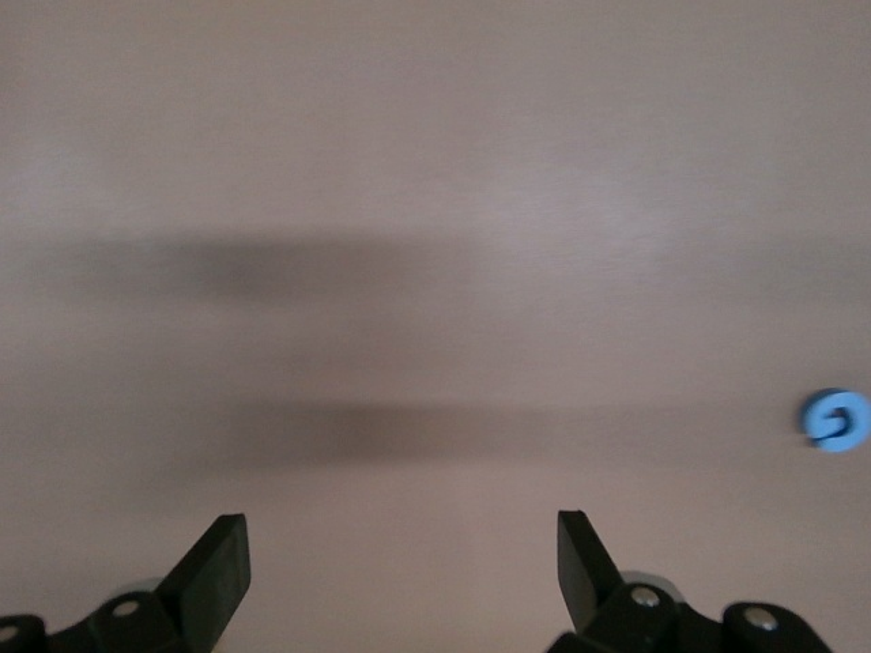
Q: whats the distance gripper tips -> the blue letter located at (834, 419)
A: 239 millimetres away.
